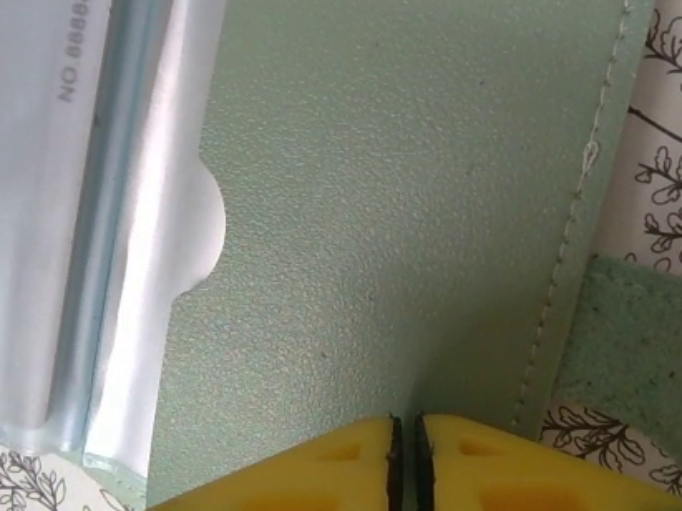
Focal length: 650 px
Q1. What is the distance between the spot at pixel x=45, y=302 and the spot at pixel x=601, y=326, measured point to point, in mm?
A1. 91 mm

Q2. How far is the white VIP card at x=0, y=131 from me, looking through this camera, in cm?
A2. 11.4 cm

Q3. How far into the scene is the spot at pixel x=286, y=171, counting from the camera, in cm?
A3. 9.5 cm

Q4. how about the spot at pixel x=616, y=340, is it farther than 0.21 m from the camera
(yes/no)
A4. no

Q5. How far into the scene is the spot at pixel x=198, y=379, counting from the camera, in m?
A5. 0.106 m

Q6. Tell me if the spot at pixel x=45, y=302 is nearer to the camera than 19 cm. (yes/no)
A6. yes

